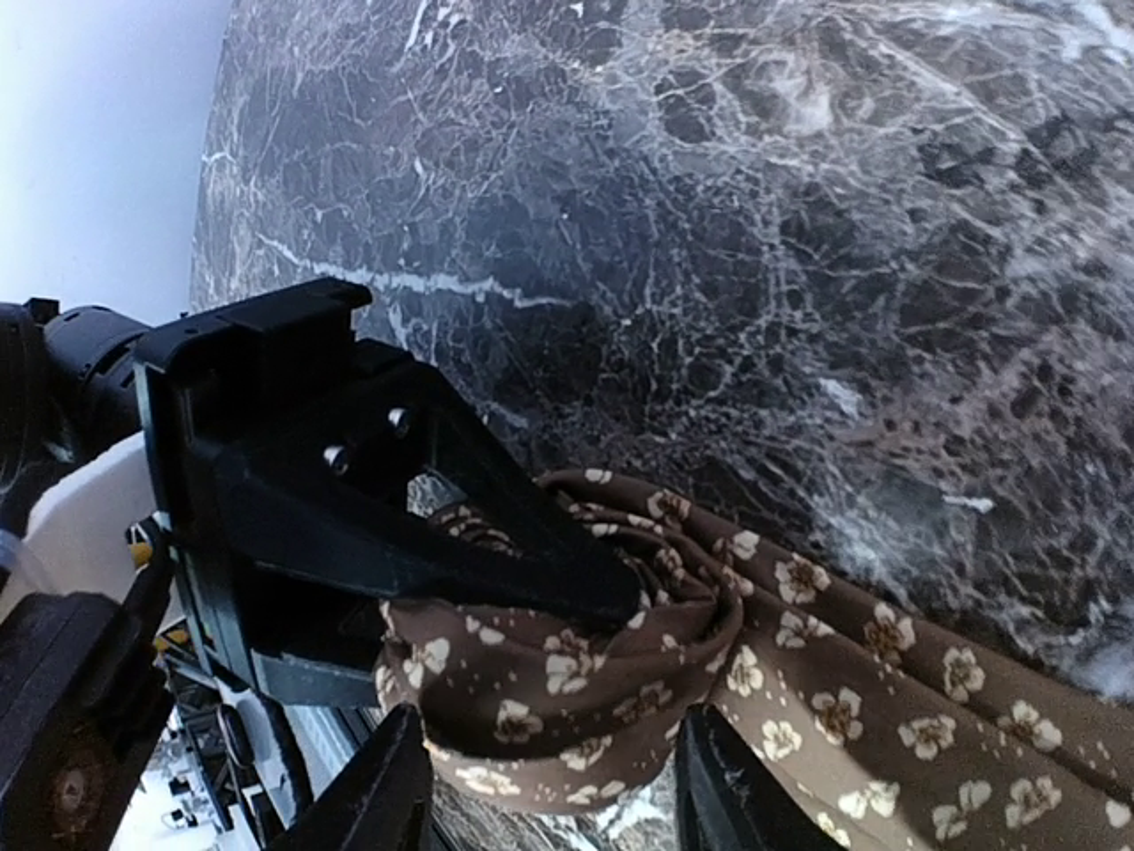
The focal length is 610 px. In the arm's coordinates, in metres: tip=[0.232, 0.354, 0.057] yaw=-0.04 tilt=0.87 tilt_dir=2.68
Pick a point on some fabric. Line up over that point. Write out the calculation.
Fabric: pixel (908, 736)
Going straight down, the gripper lands at: (552, 734)
Gap right in the image: about 0.050 m
Gap up in the image: about 0.000 m
Image right, in the arm's axes = (cos(yaw), sin(yaw)) = (cos(-0.04), sin(-0.04)) = (0.999, -0.040)
Image up, in the arm's axes = (-sin(yaw), cos(yaw)) = (0.040, 0.999)
Move = gap right * image right + gap up * image up = 0.050 * (0.999, -0.040) + 0.000 * (0.040, 0.999) = (0.050, -0.002) m
Goal = tip + move = (0.232, 0.354) + (0.050, -0.002) = (0.282, 0.352) m
Length of the move = sqrt(0.050^2 + (-0.002)^2) = 0.050 m
Already lined up (within 0.02 m)? 0.050 >= 0.02, so no
